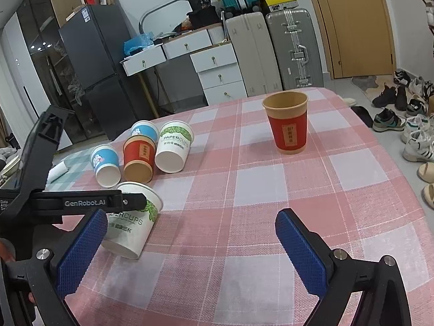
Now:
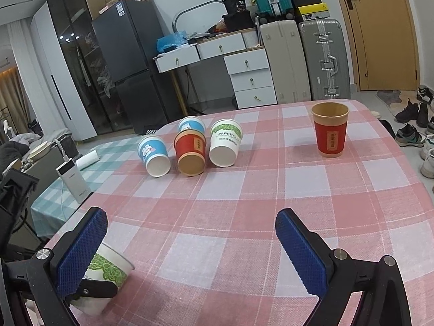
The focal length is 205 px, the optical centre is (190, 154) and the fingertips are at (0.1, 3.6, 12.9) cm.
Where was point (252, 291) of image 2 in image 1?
[188, 314]
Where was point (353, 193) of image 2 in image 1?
[316, 195]
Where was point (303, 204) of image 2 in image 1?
[255, 212]
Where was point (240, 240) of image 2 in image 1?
[181, 257]
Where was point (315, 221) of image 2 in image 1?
[269, 232]
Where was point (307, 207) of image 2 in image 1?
[259, 216]
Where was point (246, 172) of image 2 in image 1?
[194, 177]
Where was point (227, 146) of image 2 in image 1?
[171, 151]
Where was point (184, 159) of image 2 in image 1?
[129, 168]
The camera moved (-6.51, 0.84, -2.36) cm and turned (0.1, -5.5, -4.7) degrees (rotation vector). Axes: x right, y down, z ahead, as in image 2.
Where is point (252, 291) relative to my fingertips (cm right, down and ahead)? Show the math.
In image 1: (188, 314)
Lens distortion: too large to triangulate
Estimated depth ≈ 17.7 cm
Right of the camera ≈ 6.6 cm
Down from the camera ≈ 14.8 cm
Offset = (right, down, depth) - fingertips = (6.6, 14.8, 17.7) - (0.1, 3.6, 12.9) = (6.5, 11.2, 4.8) cm
Would the fingertips close on that exact spot? no
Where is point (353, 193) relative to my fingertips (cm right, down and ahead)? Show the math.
In image 1: (316, 195)
Lens distortion: too large to triangulate
Estimated depth ≈ 22.6 cm
Right of the camera ≈ 23.7 cm
Down from the camera ≈ 5.7 cm
Offset = (right, down, depth) - fingertips = (23.7, 5.7, 22.6) - (0.1, 3.6, 12.9) = (23.6, 2.1, 9.7) cm
Would the fingertips close on that exact spot? no
